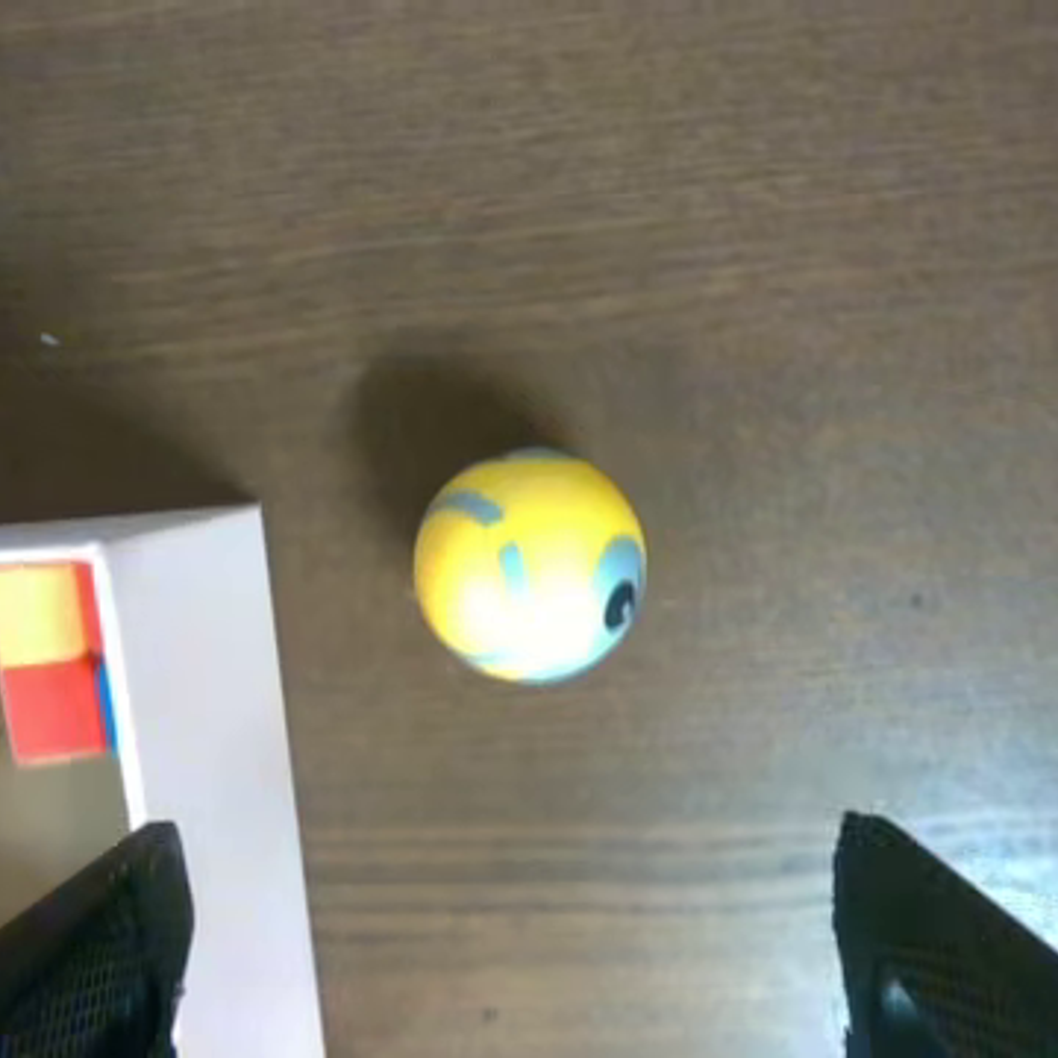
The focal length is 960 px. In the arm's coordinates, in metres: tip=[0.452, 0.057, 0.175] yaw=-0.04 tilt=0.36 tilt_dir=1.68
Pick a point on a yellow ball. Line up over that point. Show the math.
Yellow ball: at (530, 542)
Where the gripper would land: (518, 638)
Error right in the image ≈ 0.002 m
Error up in the image ≈ 0.022 m
Image right, in the arm's axes = (cos(yaw), sin(yaw)) = (cos(-0.04), sin(-0.04)) = (0.999, -0.040)
Image up, in the arm's axes = (-sin(yaw), cos(yaw)) = (0.040, 0.999)
Move = error right · image right + error up · image up = 0.002 · (0.999, -0.040) + 0.022 · (0.040, 0.999) = (0.003, 0.022) m
New position = tip + move = (0.452, 0.057) + (0.003, 0.022) = (0.455, 0.079) m
Length of the move = √(0.003² + 0.022²) = 0.022 m
Lined up to begin with (within 0.02 m)? 0.022 ≥ 0.02, so no
